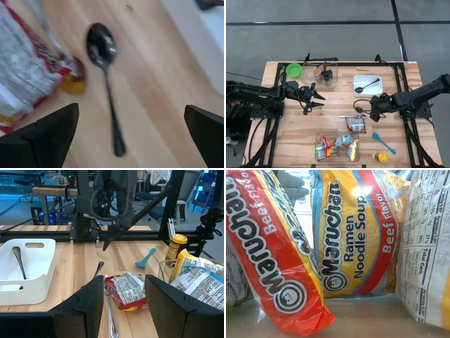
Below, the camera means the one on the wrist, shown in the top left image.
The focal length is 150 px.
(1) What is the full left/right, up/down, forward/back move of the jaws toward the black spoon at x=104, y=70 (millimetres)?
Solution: 29 millimeters left, then 2 millimeters up, then 102 millimeters forward
